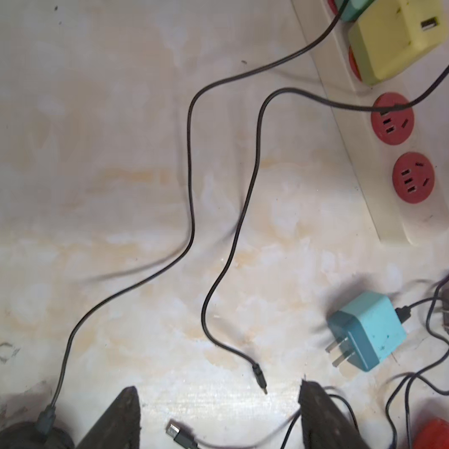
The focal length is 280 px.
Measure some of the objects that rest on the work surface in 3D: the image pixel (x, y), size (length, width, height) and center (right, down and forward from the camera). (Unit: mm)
- light blue power socket: [368, 328], [55, 43, 27], [105, 79, 224] mm

